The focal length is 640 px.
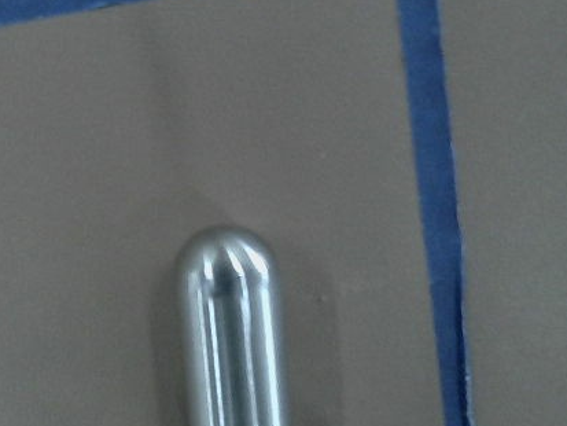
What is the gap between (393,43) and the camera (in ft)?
0.510

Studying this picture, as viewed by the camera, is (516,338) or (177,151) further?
(516,338)

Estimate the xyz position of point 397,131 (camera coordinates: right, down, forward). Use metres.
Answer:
(0.028, -0.020, 0.159)

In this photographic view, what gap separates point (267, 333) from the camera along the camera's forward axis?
159 mm

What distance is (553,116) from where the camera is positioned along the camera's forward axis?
164mm

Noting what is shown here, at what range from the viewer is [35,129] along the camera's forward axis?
14.7 cm

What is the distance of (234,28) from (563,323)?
0.115 meters

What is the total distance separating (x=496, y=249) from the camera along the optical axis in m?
0.169

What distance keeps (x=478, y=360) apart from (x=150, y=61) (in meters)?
0.115

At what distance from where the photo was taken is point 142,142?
151mm

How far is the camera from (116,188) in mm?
152

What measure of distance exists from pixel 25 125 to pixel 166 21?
41 mm

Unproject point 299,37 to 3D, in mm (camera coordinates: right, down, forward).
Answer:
(4, -41, 152)

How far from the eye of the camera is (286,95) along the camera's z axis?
154mm

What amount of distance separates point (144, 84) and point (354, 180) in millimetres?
56

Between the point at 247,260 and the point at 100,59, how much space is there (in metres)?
0.058

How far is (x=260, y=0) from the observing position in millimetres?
149

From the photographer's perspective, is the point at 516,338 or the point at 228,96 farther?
the point at 516,338

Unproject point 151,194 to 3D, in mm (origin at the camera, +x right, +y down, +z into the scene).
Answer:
(-32, -5, 154)

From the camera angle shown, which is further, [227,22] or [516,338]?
[516,338]

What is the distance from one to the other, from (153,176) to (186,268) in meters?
0.024
